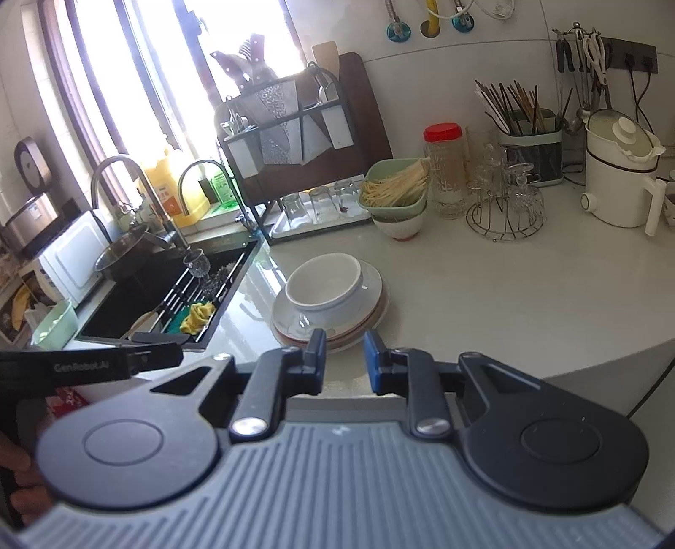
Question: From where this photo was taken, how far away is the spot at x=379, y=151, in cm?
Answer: I'd say 69.7 cm.

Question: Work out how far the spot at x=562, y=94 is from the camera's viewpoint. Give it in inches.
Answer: Somewhere near 22.1 in.

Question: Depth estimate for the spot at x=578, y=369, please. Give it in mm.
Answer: Approximately 296 mm.

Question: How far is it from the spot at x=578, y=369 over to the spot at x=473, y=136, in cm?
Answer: roughly 53.7 cm

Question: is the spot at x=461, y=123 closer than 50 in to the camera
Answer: yes

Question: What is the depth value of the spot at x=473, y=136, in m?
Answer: The depth is 0.628 m.

